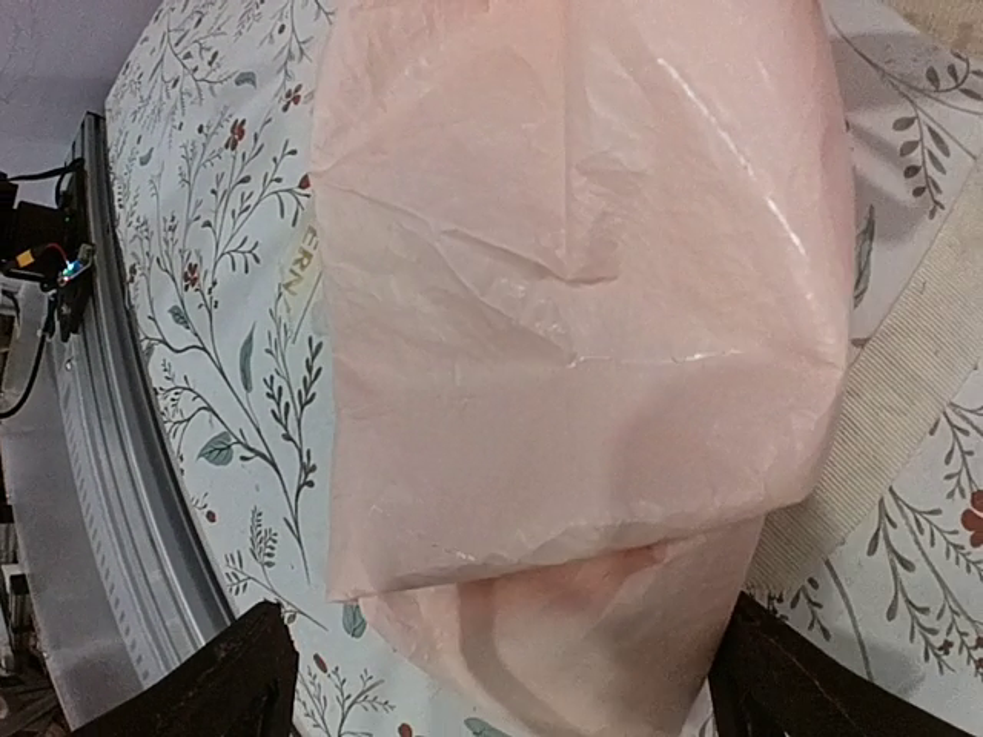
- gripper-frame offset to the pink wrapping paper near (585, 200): Right: 1.5 cm / up: 7.6 cm / forward: 3.0 cm
